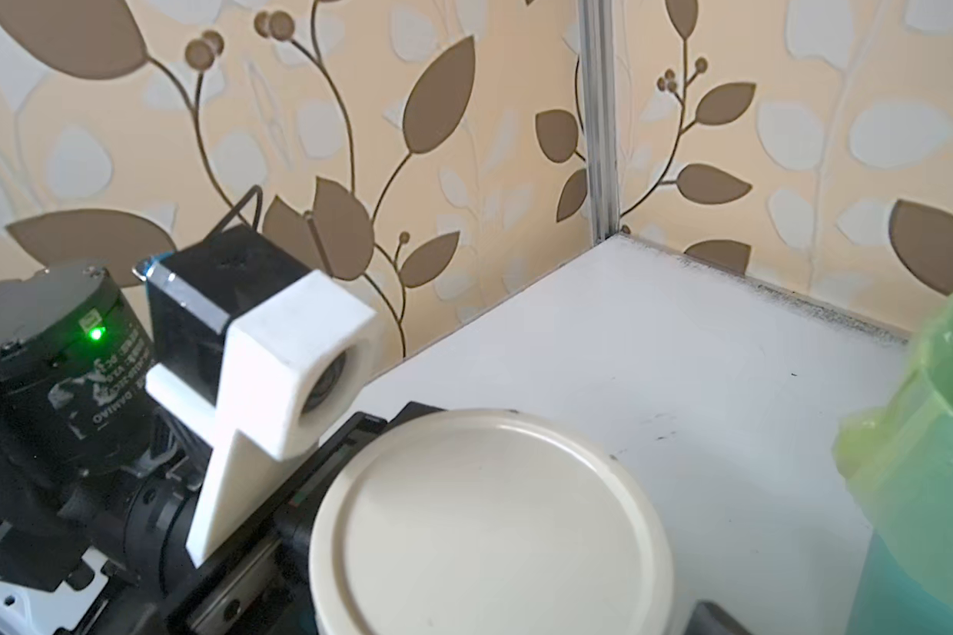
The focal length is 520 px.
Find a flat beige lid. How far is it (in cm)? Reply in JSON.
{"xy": [489, 561], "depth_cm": 11.5}
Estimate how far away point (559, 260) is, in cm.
88.5
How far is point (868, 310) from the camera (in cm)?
59.1
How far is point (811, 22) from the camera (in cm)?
52.0
